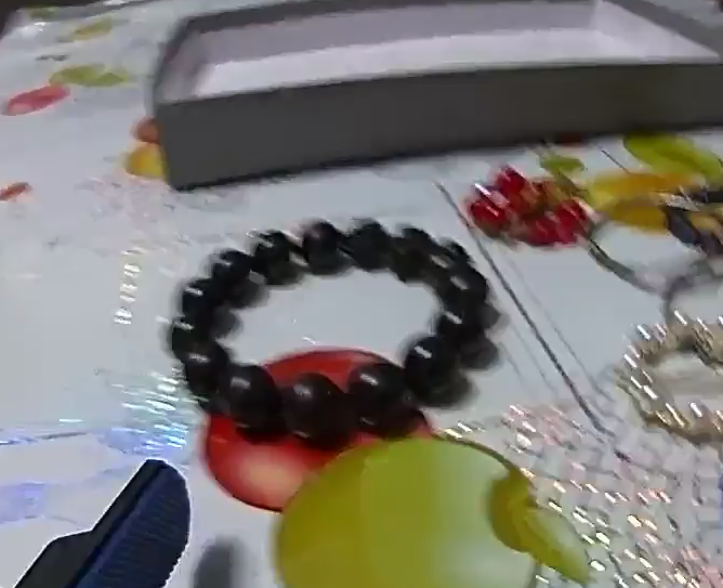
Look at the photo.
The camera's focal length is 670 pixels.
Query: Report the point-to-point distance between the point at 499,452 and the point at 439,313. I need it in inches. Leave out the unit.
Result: 1.5
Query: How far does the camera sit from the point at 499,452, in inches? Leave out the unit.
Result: 5.4
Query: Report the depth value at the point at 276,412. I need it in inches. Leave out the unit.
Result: 5.7
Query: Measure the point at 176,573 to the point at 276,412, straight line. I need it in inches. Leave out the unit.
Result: 1.7
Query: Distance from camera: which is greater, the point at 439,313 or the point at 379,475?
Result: point at 439,313
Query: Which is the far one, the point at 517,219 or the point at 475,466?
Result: point at 517,219
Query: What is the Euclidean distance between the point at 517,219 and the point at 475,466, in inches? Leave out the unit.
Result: 3.8
